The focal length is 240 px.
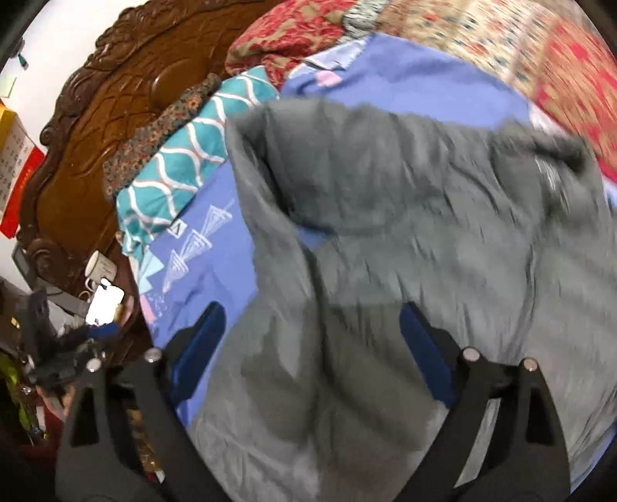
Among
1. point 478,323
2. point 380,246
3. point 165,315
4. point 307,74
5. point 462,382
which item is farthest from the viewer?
point 307,74

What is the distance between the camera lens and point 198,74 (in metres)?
0.625

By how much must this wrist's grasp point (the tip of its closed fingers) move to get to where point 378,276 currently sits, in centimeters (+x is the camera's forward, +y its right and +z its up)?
(6.8, 5.7, 1.1)

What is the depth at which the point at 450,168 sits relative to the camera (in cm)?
18.7

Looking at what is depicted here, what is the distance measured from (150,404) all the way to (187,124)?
1.833ft

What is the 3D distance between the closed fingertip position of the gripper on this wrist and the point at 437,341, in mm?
71

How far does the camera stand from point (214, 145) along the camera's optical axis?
1.503 feet

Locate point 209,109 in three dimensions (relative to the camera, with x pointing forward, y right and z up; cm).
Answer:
(44.2, -23.1, 31.1)

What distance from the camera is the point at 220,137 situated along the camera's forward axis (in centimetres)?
46.1

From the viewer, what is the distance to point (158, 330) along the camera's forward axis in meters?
0.334

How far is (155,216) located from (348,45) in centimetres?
55.3

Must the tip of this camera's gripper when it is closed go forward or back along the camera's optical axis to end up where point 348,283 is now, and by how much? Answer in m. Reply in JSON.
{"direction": "forward", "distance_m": 0.080}

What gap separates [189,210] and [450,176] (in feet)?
1.556

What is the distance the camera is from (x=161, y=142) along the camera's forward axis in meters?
0.441

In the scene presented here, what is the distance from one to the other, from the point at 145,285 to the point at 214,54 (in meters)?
0.818

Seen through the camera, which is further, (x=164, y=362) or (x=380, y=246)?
(x=380, y=246)

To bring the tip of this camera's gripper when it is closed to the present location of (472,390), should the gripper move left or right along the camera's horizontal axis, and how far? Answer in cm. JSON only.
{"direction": "right", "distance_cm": 4.6}

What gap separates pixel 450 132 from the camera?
7.75 inches

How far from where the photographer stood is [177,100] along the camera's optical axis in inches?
17.77

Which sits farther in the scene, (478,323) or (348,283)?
(348,283)

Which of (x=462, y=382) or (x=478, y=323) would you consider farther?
(x=478, y=323)

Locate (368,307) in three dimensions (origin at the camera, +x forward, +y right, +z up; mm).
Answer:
(192, 48, -51)

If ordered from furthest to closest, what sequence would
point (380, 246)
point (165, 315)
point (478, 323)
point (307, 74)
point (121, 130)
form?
1. point (121, 130)
2. point (307, 74)
3. point (165, 315)
4. point (380, 246)
5. point (478, 323)

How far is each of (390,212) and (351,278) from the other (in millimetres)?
72

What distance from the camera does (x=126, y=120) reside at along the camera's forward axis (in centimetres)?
55.8

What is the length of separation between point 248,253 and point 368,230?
0.596 ft

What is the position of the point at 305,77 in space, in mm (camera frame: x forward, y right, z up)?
(434, -10, 376)
